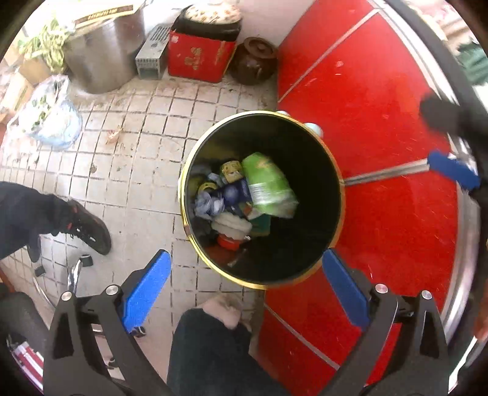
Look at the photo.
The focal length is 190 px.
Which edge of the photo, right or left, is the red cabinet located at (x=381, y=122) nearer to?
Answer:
right
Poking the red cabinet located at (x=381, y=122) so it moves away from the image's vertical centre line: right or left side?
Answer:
left
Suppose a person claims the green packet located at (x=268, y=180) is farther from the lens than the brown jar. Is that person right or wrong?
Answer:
wrong
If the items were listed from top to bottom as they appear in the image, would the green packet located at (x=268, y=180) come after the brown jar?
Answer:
yes
